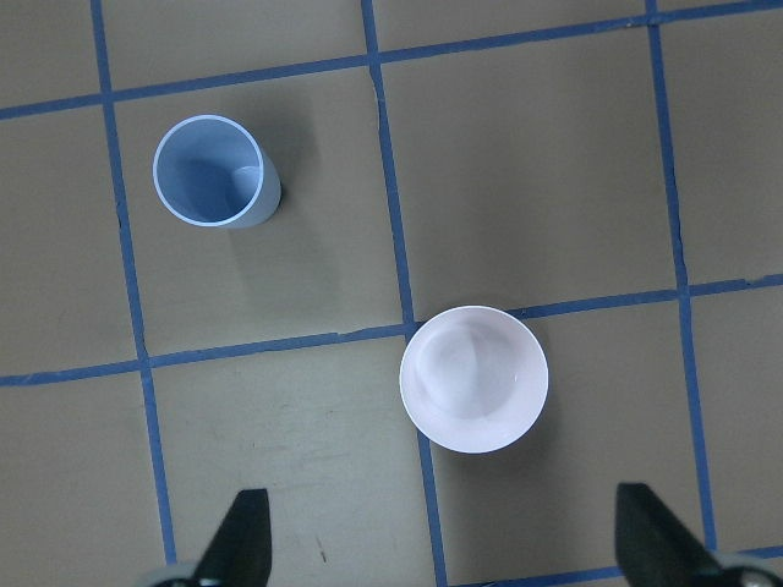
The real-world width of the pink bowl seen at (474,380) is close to 0.123 metres.
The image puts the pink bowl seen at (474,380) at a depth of 0.504 metres.
